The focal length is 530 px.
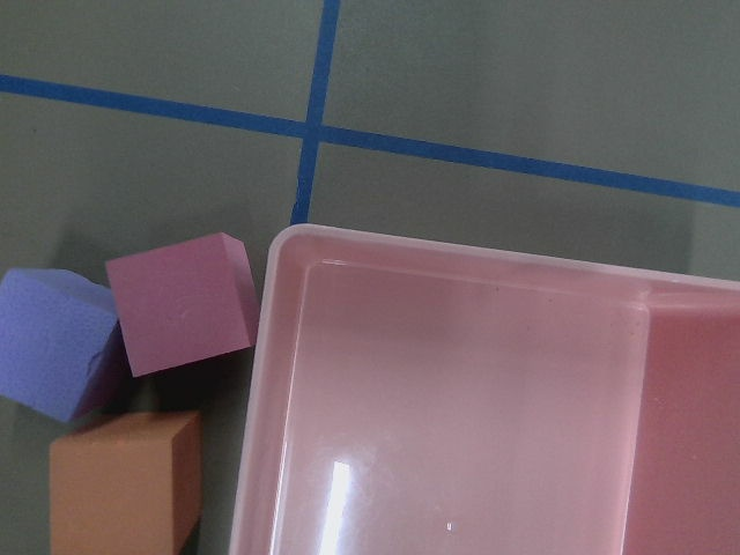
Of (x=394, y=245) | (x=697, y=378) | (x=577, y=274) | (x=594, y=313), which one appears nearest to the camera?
(x=394, y=245)

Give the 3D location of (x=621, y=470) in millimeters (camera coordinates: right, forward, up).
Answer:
(161, 342, -125)

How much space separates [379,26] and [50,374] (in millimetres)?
274

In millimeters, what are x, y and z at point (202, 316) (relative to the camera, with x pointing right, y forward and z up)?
(-84, 269, -21)

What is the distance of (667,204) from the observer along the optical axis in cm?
34.9

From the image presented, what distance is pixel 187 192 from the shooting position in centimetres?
32.6

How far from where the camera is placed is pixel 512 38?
34.3 cm

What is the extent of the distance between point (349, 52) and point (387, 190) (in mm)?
89

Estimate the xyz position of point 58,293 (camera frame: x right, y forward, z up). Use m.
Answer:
(-0.155, 0.265, -0.009)

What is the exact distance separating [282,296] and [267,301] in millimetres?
36

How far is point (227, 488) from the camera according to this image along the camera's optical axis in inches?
12.86

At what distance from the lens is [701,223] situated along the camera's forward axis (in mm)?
351

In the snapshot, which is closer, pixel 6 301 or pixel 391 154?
pixel 6 301

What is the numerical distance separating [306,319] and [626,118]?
244 millimetres

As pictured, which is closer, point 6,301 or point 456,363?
point 6,301

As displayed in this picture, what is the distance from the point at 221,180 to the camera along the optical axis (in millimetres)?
328

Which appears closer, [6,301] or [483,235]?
[6,301]

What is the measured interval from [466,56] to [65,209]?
0.871 feet

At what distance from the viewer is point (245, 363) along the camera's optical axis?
0.328m

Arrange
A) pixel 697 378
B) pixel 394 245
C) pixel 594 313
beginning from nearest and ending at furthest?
pixel 394 245 → pixel 697 378 → pixel 594 313

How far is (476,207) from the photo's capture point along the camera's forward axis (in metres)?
0.340

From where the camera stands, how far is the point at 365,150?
334mm

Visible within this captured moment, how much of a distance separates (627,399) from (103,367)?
1.024 feet
